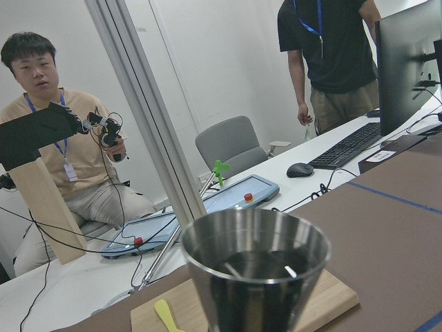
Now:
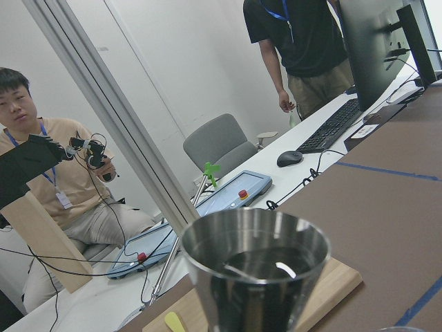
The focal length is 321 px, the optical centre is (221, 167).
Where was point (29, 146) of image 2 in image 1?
[47, 114]
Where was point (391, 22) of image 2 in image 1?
[426, 52]
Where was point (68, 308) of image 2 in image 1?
[58, 278]
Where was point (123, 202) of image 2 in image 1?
[128, 185]
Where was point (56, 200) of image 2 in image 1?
[63, 171]
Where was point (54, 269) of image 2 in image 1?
[51, 238]
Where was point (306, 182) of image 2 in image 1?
[314, 196]
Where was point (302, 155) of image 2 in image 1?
[313, 170]
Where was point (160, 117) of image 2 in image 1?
[177, 108]
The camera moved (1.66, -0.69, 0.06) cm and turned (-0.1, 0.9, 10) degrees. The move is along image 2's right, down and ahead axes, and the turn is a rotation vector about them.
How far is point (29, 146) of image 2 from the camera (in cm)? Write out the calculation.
Match in image 1: (47, 114)
Lens distortion: small
With the camera's turn undone = (47, 114) rotated by (0.1, -0.9, -10) degrees = (34, 145)
Disparity in x = 34 − 29 = 5 px, too small to triangulate
Depth by eye ≈ 109.1 cm
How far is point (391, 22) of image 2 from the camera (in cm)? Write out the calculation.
Match in image 1: (426, 52)
Lens distortion: small
With the camera's turn undone = (426, 52) rotated by (0.1, -0.9, -10) degrees = (396, 19)
Disparity in x = 396 − 391 = 5 px, too small to triangulate
Depth by eye ≈ 101.7 cm
